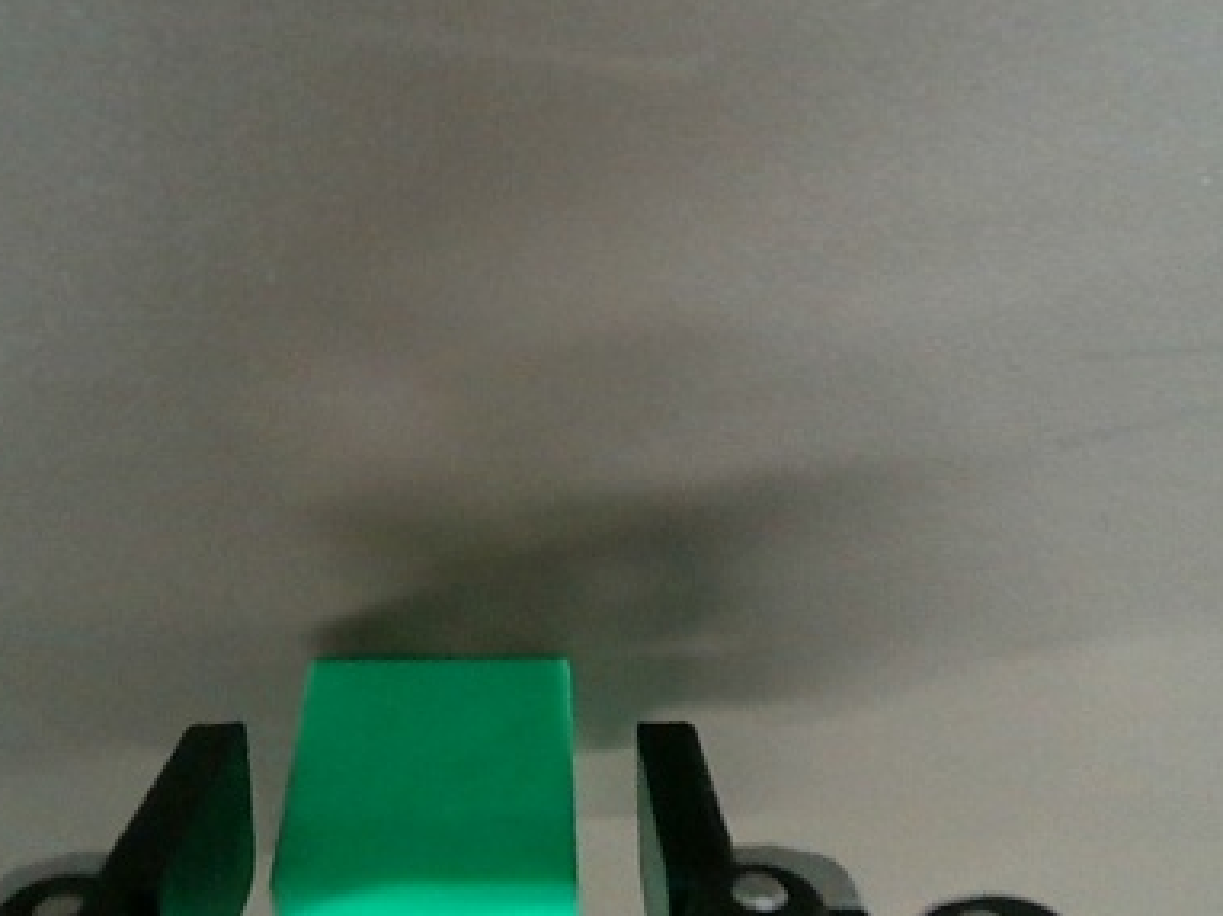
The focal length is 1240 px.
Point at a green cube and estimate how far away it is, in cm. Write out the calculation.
Location: (427, 863)
Edges: (276, 855), (574, 855)
Size in the image = 574 - 276 = 298 px
Actual size: about 3.5 cm
Distance from the camera = focal length * actual size / size in the image = 1240 * 3.5 / 298 = 14.6 cm
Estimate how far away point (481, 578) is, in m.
0.166
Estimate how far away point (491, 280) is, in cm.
14.2
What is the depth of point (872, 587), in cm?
16.6
